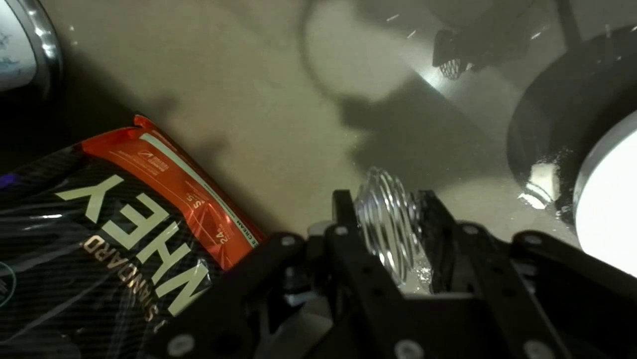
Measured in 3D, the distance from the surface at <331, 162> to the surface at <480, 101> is 16cm.
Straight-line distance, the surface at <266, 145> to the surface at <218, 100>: 8cm.
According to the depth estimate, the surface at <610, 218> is 25cm from the camera.
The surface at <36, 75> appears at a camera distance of 48cm.
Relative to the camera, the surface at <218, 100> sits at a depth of 42cm.
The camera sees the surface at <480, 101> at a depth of 31cm.
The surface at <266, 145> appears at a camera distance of 42cm.
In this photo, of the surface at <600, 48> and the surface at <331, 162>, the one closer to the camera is the surface at <600, 48>.
